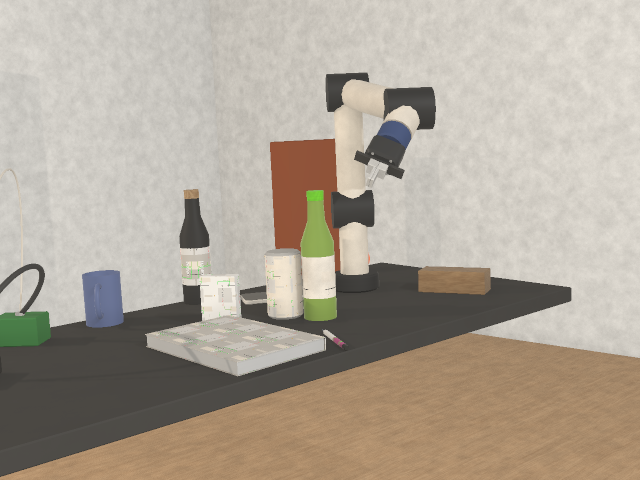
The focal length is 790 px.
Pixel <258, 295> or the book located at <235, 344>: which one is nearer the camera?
book located at <235, 344>

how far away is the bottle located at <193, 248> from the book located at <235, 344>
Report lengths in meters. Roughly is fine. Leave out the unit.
0.4

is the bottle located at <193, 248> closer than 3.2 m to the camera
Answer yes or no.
yes

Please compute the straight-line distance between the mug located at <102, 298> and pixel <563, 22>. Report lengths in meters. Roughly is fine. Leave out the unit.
2.8

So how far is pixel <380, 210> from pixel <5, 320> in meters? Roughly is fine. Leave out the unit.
3.2

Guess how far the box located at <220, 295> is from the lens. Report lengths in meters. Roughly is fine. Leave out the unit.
1.4

